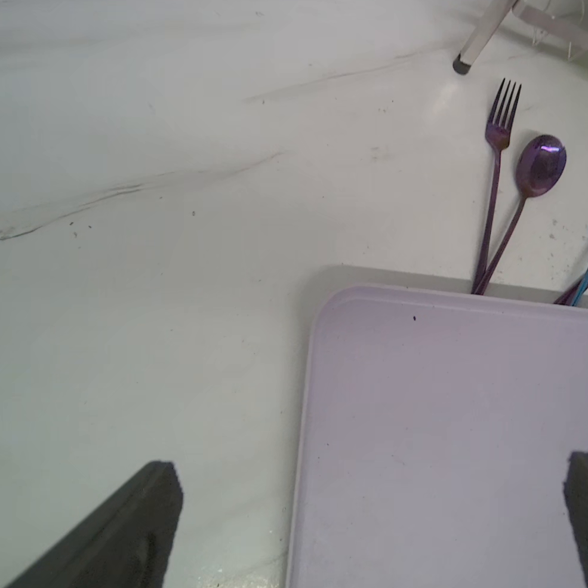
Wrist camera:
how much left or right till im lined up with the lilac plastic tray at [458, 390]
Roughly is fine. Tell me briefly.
Maybe 0.08 m to the right.
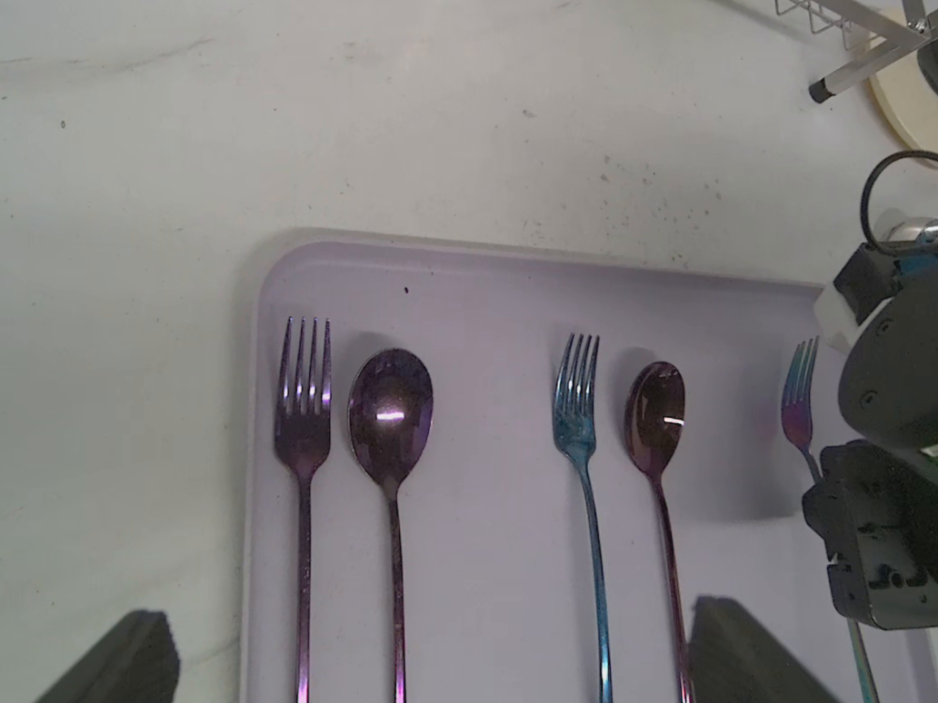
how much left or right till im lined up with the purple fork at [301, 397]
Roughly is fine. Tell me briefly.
Maybe 0.04 m to the left.
